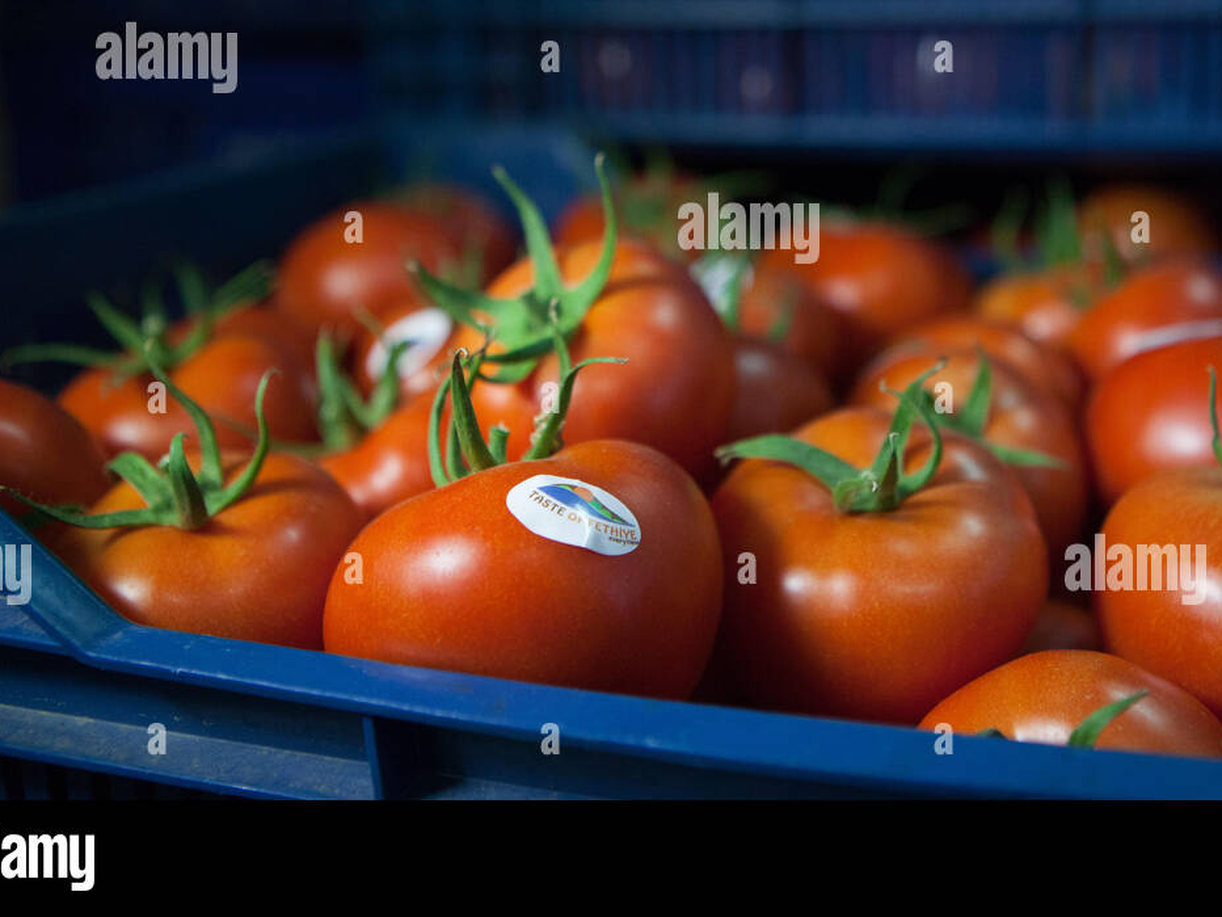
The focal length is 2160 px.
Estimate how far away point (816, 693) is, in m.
0.431
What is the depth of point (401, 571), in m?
0.401
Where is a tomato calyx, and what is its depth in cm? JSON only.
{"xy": [173, 478], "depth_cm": 43.0}
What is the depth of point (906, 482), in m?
0.438
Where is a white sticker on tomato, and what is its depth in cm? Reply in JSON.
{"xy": [573, 514], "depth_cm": 39.6}
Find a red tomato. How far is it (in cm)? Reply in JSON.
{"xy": [539, 580], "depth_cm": 39.4}
